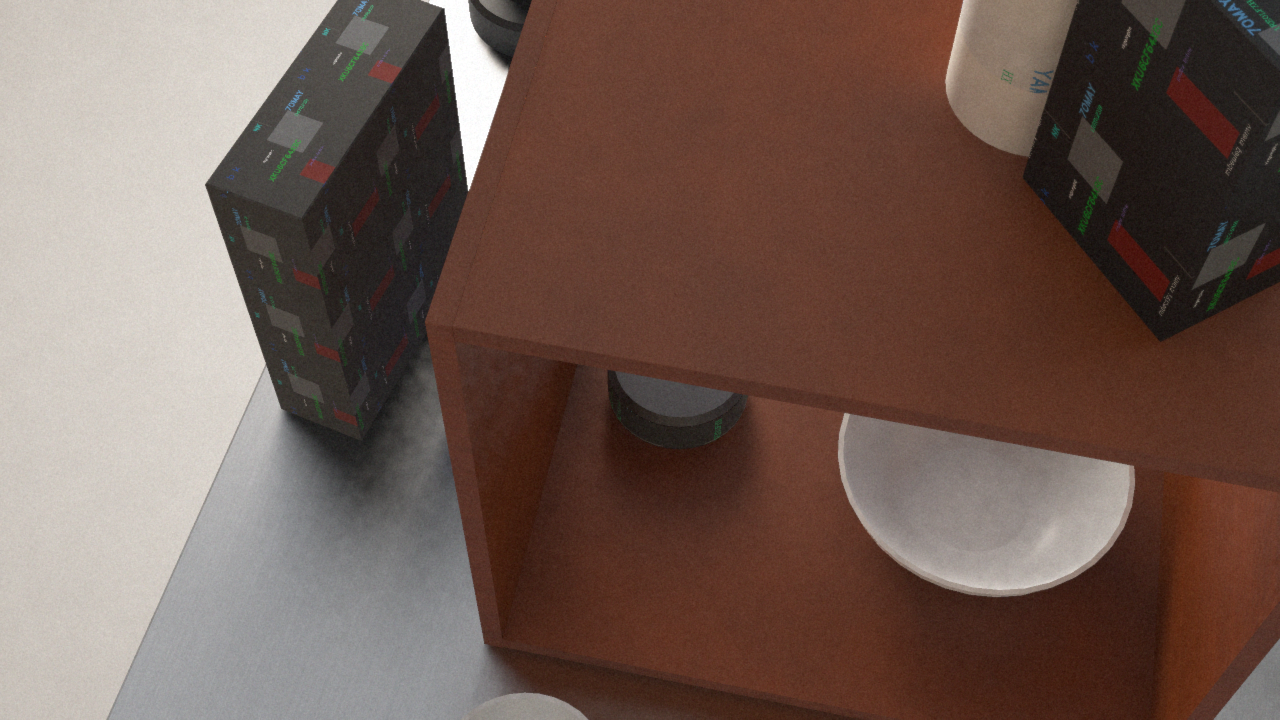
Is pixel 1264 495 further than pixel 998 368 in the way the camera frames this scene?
Yes

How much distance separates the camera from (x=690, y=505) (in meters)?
1.005

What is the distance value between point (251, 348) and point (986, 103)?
1.200m

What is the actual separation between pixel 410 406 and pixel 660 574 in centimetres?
19.3

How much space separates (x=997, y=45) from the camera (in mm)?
695

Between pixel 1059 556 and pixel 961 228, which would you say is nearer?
pixel 961 228

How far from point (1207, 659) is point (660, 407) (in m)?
0.332

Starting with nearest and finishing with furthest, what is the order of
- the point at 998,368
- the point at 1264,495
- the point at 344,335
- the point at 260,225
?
the point at 998,368 → the point at 1264,495 → the point at 260,225 → the point at 344,335

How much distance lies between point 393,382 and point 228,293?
82.2 centimetres

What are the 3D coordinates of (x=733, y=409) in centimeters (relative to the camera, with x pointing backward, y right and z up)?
(-100.8, 5.5, -2.9)

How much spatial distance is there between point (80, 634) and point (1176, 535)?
1.069 meters

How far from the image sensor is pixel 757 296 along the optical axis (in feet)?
2.287

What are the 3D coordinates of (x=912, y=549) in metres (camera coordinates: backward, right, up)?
(-0.977, 0.155, -0.108)

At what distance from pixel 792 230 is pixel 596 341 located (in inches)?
3.85

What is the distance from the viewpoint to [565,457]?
1021 mm

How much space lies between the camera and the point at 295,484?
102.3 centimetres

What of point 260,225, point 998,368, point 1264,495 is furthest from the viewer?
point 260,225

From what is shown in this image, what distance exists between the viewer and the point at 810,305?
0.695m

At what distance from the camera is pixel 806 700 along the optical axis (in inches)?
37.07

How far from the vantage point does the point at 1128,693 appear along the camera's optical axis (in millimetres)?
945

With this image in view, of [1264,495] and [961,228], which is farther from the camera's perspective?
[1264,495]

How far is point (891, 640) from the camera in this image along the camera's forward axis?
0.961 metres

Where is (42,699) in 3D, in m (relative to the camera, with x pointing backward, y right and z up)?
(-1.581, -0.550, -0.313)
